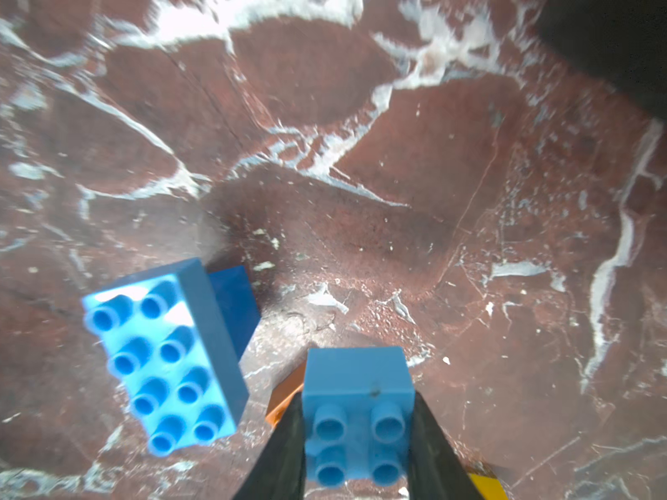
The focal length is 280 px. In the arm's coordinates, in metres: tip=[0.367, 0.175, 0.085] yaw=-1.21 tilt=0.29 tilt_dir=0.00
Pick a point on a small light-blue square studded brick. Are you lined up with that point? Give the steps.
Small light-blue square studded brick: pixel (358, 432)
Where the gripper would land: (357, 406)
Offset right in the image ~ -0.001 m
Offset up in the image ~ 0.004 m
Image right, in the arm's axes = (cos(yaw), sin(yaw)) = (cos(-1.21), sin(-1.21)) = (0.353, -0.936)
Image up, in the arm's axes = (-sin(yaw), cos(yaw)) = (0.936, 0.353)
Move = offset right * image right + offset up * image up = -0.001 * (0.353, -0.936) + 0.004 * (0.936, 0.353) = (0.003, 0.002) m
Target = tip + move = (0.367, 0.175) + (0.003, 0.002) = (0.370, 0.177) m
Distance to move = sqrt(0.003**2 + 0.002**2) = 0.004 m
Lined up (within 0.02 m)? 0.004 < 0.02, so yes
